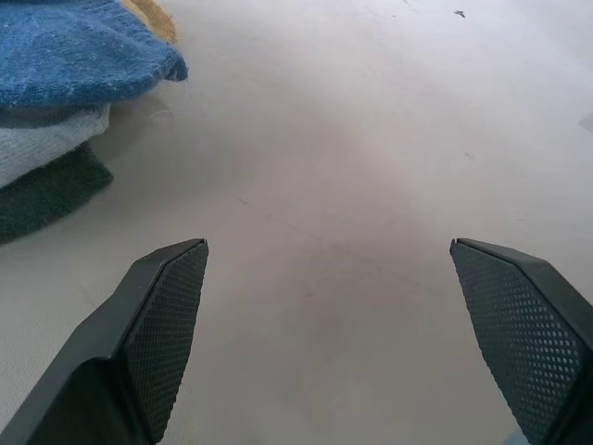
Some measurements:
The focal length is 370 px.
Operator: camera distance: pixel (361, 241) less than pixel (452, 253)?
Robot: nope
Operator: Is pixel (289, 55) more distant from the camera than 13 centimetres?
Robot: yep
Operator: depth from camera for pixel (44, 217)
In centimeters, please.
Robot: 11.9 centimetres
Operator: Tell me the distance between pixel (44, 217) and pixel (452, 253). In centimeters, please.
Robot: 12.9 centimetres
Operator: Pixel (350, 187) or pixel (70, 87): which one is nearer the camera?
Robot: pixel (70, 87)
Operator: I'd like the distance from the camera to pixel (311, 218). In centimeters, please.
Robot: 14.4 centimetres
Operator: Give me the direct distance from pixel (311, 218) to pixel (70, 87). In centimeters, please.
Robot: 9.1 centimetres
